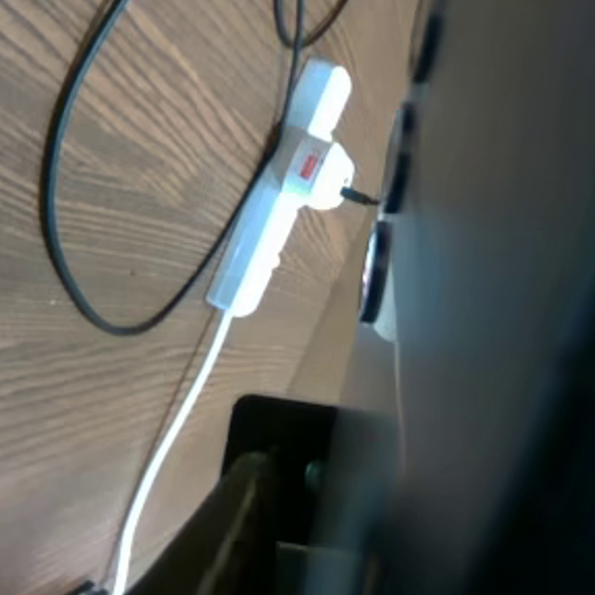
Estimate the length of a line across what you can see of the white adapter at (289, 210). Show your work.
Actual span ~ 20.6 cm
Edges: (243, 315), (348, 76)
Span in pixels = sqrt((348 - 243)**2 + (315 - 76)**2) = 261 px
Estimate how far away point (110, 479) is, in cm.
48.4
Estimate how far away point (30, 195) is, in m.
0.285
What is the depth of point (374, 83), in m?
0.694
